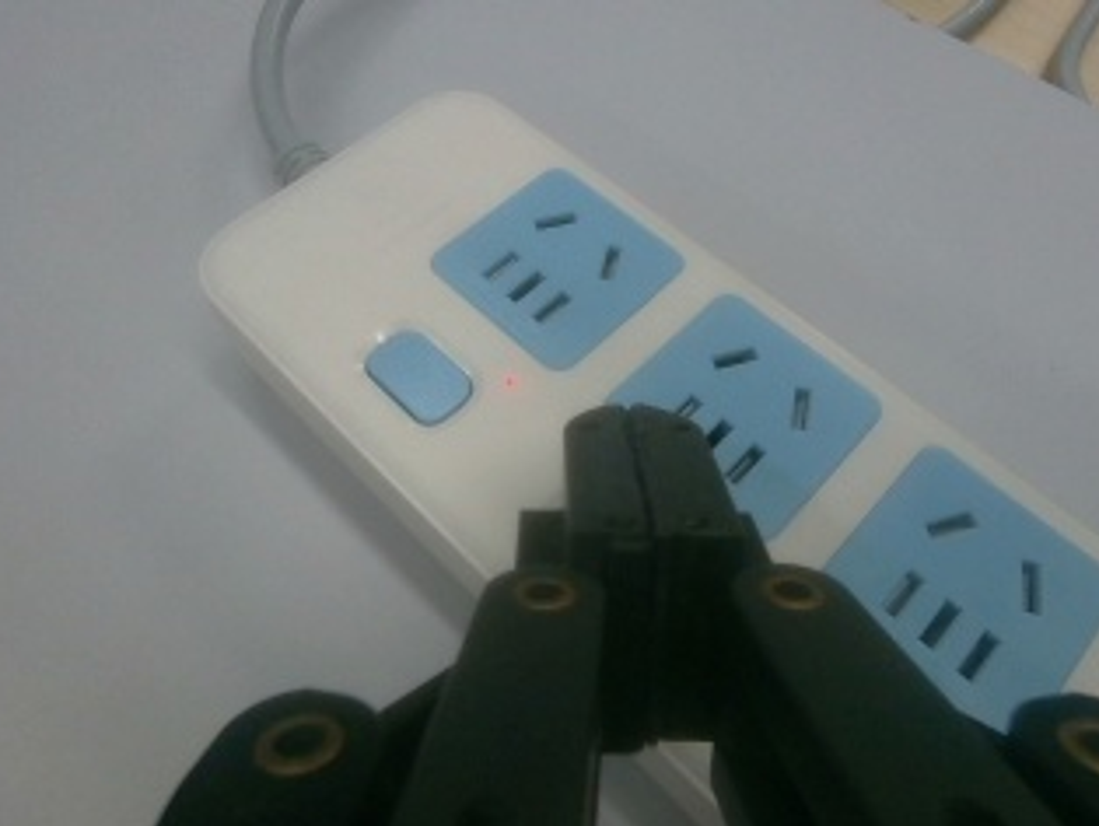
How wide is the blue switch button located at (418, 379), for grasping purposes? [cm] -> 1.2 centimetres.
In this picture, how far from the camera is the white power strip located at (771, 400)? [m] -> 0.125 metres.
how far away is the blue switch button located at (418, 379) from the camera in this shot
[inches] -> 5.0 inches.
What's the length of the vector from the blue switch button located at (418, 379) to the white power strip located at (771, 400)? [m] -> 0.058 metres.
